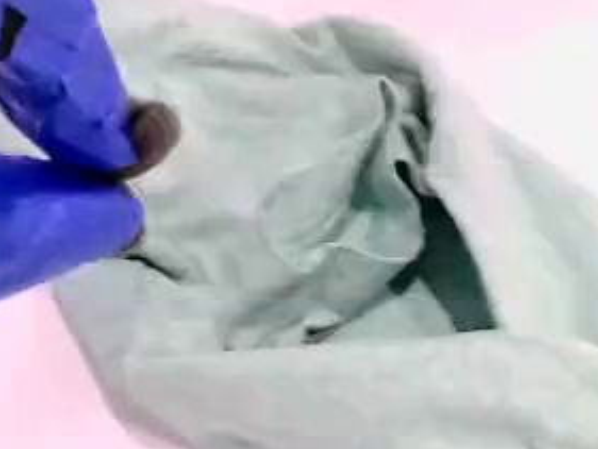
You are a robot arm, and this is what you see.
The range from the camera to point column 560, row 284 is 214 millimetres.
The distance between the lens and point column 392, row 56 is 239 millimetres.
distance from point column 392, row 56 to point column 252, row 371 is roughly 98 millimetres
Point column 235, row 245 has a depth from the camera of 222 millimetres.
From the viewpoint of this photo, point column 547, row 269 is 215 millimetres away.
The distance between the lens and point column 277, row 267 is 221 millimetres.
